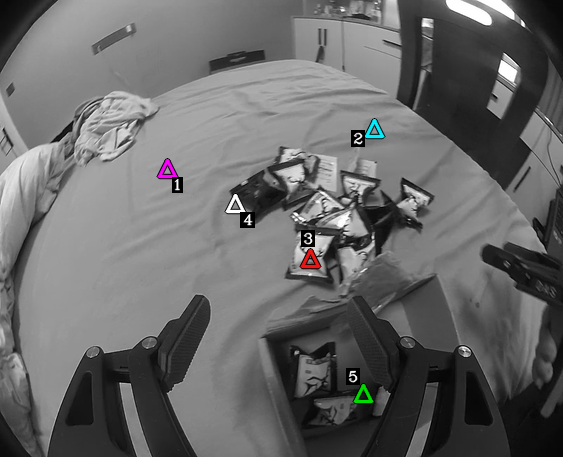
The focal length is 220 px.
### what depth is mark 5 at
About 6.7 inches.

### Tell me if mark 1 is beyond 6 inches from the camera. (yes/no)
Yes.

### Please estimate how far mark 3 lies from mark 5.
About 6.2 inches.

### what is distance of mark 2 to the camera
About 15.3 inches.

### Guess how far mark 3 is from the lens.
About 8.7 inches.

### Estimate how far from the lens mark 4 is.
About 11.8 inches.

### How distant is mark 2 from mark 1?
About 16.9 inches.

